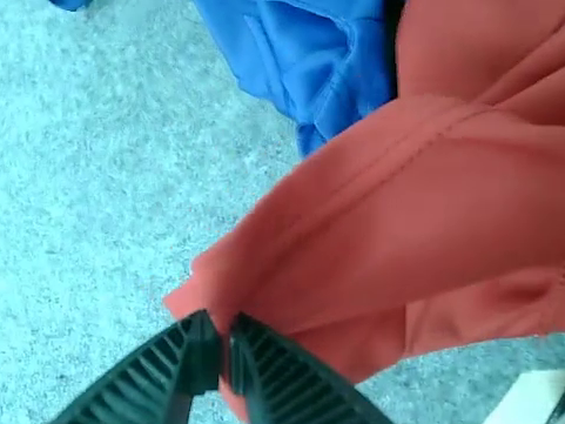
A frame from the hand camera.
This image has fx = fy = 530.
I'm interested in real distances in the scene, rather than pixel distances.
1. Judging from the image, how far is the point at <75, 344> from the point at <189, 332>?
about 24.0 cm
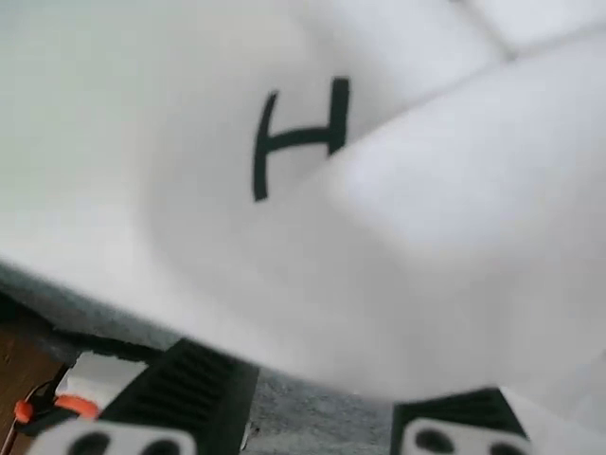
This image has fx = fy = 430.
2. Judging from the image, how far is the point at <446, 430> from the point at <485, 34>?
about 6.8 cm
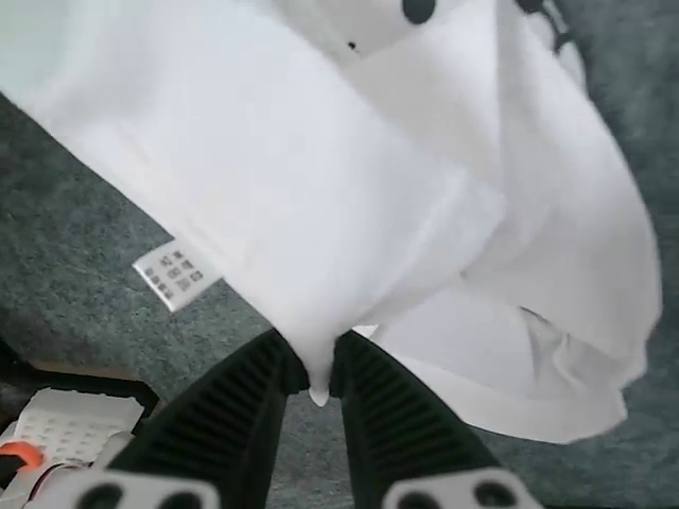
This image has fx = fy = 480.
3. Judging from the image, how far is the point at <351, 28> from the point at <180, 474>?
about 11.8 cm
